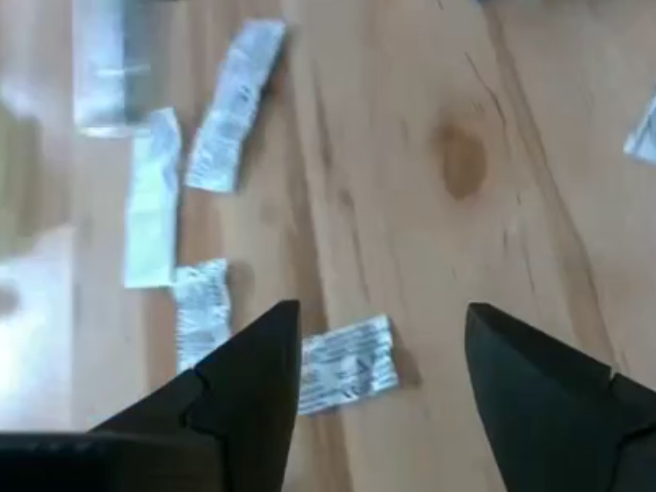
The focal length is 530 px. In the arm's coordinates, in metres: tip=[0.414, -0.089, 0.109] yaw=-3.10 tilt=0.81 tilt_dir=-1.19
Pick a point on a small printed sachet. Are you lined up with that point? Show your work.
Small printed sachet: pixel (349, 368)
Going straight down, the gripper lands at: (451, 391)
Error right in the image: about -0.038 m
Error up in the image: about 0.010 m
Image right, in the arm's axes = (cos(yaw), sin(yaw)) = (cos(-3.10), sin(-3.10)) = (-0.999, -0.042)
Image up, in the arm's axes = (-sin(yaw), cos(yaw)) = (0.042, -0.999)
Move = error right * image right + error up * image up = -0.038 * (-0.999, -0.042) + 0.010 * (0.042, -0.999) = (0.038, -0.008) m
New position = tip + move = (0.414, -0.089) + (0.038, -0.008) = (0.452, -0.097) m
Distance to move = sqrt(0.038^2 + (-0.008)^2) = 0.039 m
Lined up (within 0.02 m)? 0.039 >= 0.02, so no
